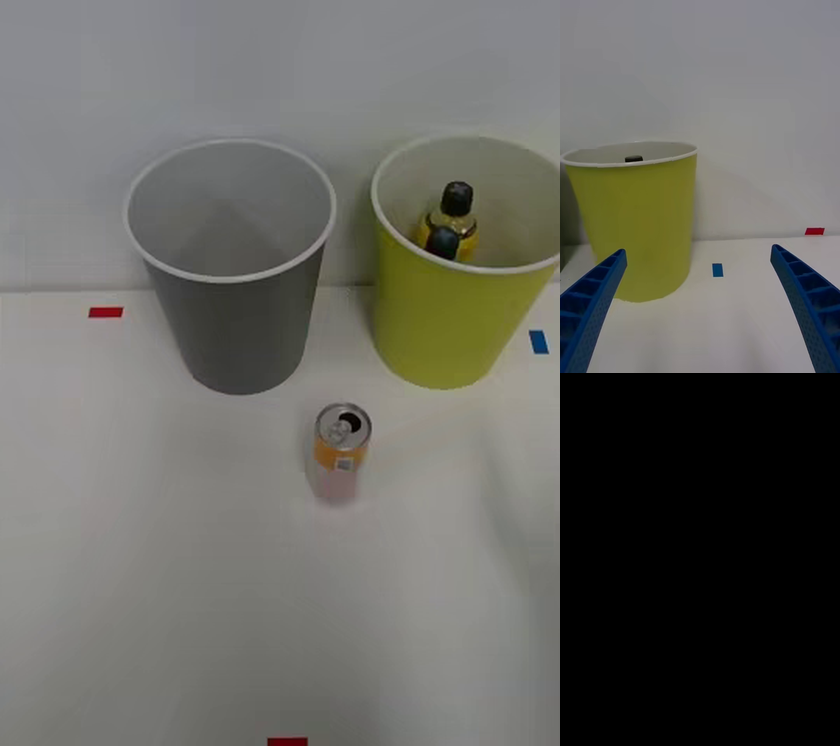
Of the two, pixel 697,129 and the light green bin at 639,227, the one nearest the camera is the light green bin at 639,227.
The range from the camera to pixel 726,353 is 28 cm.
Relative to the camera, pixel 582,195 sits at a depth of 30 cm.
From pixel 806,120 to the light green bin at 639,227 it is 37 cm.
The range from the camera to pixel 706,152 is 46 cm.
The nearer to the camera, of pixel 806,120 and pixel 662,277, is pixel 662,277.
